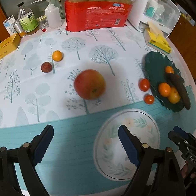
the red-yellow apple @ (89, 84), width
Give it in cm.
The red-yellow apple @ (89, 84): about 6.5cm.
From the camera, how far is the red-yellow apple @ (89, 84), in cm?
It's about 18.0cm away.
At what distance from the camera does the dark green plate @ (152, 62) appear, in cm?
25.6cm from the camera.
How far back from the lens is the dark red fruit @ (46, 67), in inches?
I'd say 9.2in.
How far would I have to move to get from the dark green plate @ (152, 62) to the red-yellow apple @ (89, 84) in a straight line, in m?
I get 0.275m.
